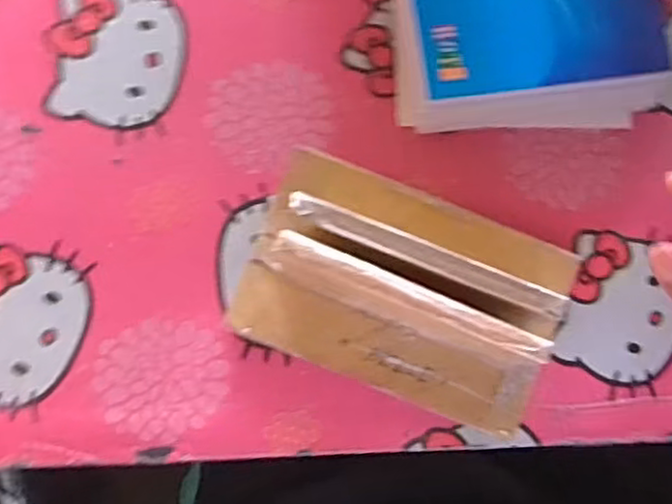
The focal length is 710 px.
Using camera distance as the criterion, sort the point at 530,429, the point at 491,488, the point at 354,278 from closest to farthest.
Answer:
the point at 354,278 < the point at 530,429 < the point at 491,488

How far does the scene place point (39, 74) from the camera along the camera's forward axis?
39.3 cm

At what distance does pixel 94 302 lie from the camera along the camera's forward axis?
37.4 centimetres

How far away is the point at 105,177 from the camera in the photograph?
0.386 metres

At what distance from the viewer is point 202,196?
0.383 meters

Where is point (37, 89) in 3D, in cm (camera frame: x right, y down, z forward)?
(-16.0, -8.7, 39.1)

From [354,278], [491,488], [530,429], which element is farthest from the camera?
[491,488]

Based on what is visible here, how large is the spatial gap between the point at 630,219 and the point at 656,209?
15mm

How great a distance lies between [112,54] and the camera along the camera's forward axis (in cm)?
39.5

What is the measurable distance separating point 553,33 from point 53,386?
0.318 metres

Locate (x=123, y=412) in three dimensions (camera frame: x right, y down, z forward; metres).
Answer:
(-0.108, 0.082, 0.363)

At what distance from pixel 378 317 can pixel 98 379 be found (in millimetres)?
148

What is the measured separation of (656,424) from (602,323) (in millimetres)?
60

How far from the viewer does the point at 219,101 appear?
15.41 inches

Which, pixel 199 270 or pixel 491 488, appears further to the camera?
pixel 491 488

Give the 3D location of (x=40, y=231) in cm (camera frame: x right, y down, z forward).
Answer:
(-15.5, -1.0, 37.9)

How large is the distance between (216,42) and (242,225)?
0.341 ft

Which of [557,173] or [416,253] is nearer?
[416,253]

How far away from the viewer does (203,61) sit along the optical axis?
0.395 m

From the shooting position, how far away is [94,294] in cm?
37.5

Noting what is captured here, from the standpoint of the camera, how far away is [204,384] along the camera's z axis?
1.206 feet

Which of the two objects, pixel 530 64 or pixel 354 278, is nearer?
pixel 354 278

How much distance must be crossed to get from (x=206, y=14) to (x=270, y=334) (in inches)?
7.14
